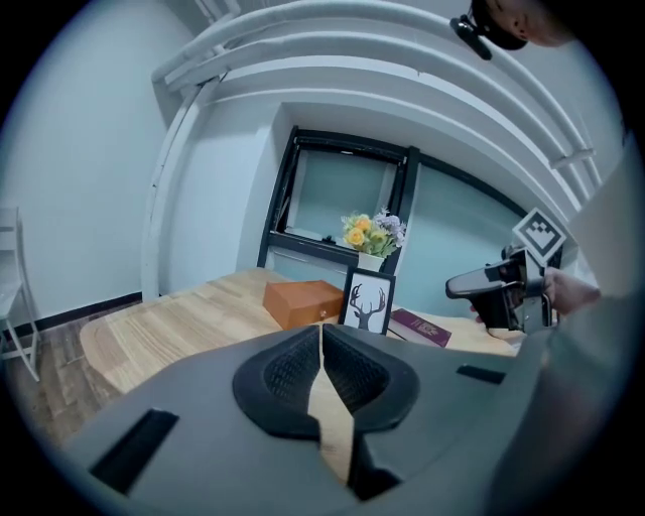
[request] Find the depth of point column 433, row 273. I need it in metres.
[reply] 1.034 m.
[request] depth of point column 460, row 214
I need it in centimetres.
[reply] 95.8 cm.
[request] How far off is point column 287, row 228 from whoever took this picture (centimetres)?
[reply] 126.5 cm.
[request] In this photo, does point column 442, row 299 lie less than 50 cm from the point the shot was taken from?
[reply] No.
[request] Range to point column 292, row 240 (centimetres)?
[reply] 109.6 cm.
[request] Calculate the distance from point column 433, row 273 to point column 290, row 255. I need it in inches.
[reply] 44.7 in.
